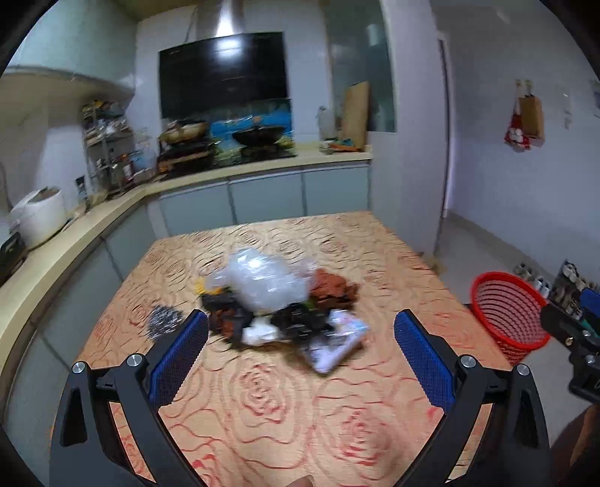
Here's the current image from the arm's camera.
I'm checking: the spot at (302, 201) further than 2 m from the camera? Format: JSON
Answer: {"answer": false}
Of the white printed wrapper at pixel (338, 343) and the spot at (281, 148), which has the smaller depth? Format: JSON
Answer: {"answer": "white printed wrapper at pixel (338, 343)"}
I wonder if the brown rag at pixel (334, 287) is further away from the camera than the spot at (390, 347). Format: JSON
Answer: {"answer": true}
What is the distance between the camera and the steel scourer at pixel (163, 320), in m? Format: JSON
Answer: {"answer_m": 0.276}
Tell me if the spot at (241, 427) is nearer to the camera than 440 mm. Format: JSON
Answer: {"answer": true}
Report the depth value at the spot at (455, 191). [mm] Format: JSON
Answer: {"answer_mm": 2030}
